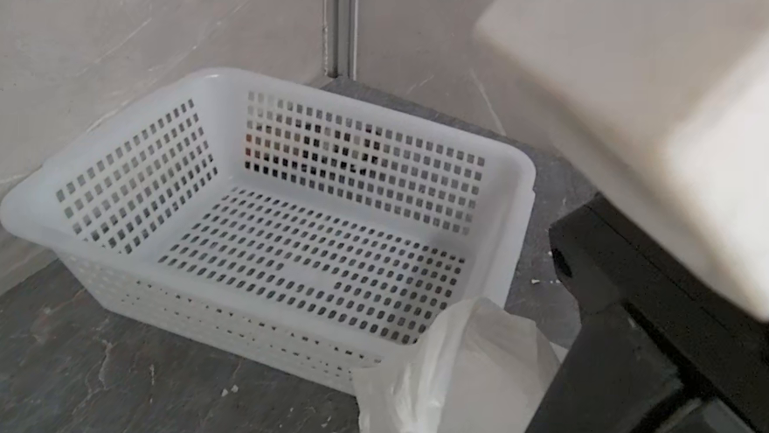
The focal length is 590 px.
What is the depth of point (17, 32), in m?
0.47
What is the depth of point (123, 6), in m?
0.55
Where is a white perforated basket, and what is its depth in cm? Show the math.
Pixel: (281, 219)
Edges: (222, 348), (305, 86)
Span in the image = √((305 - 222)² + (348 - 86)²) = 275 px
Physical span ≈ 25.0 cm
Depth = focal length · physical span / span in the image = 590 · 25.0 / 275 = 53.6 cm
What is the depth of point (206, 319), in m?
0.42
